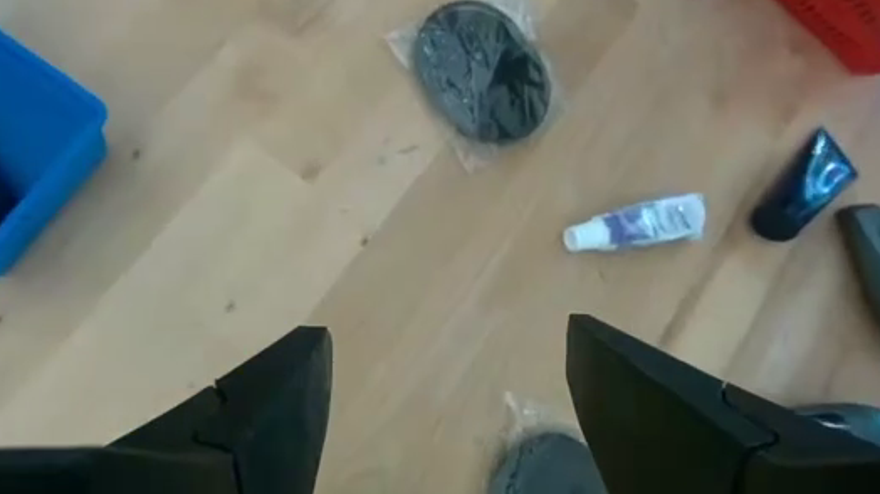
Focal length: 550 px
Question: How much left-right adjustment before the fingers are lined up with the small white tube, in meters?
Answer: It comes to 0.160 m to the right.

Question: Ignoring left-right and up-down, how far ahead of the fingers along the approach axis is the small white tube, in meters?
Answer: The small white tube: 0.231 m.

